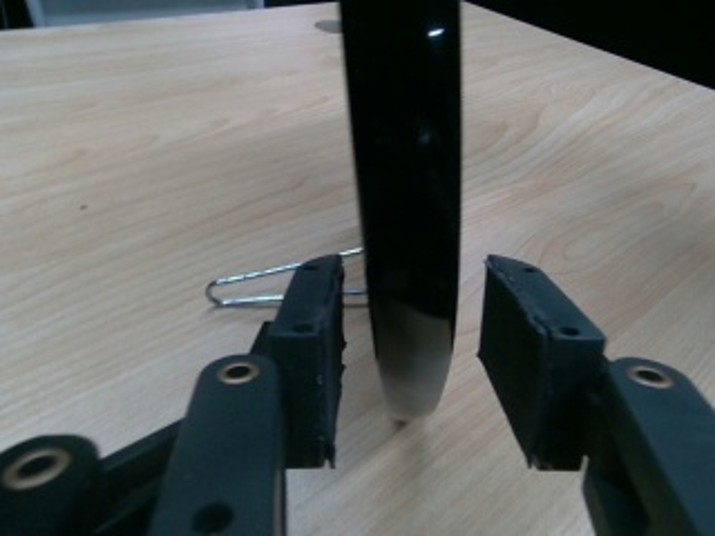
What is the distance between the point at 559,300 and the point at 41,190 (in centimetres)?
26.4

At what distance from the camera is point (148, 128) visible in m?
0.31

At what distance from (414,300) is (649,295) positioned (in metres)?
0.20

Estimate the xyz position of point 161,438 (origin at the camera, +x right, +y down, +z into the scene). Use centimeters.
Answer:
(-2.7, 2.3, 6.7)

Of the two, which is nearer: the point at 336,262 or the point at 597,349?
the point at 597,349

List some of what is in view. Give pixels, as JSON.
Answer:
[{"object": "wire stand", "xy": [275, 282]}]

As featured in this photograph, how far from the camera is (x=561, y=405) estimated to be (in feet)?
0.25

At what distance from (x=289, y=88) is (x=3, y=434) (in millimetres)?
305

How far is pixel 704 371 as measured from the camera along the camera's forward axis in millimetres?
202

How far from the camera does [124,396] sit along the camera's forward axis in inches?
6.69

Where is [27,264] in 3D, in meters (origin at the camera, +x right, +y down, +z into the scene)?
(-0.143, -0.001, 0.212)

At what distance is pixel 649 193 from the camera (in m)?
0.31

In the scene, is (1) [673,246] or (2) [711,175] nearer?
(1) [673,246]

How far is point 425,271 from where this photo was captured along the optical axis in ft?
0.28

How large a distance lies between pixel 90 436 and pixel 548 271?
0.21 meters

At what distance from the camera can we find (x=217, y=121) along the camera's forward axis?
330mm

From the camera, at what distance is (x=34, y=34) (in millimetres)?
417

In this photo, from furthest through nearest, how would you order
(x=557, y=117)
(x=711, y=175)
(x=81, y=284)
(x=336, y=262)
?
(x=557, y=117)
(x=711, y=175)
(x=81, y=284)
(x=336, y=262)
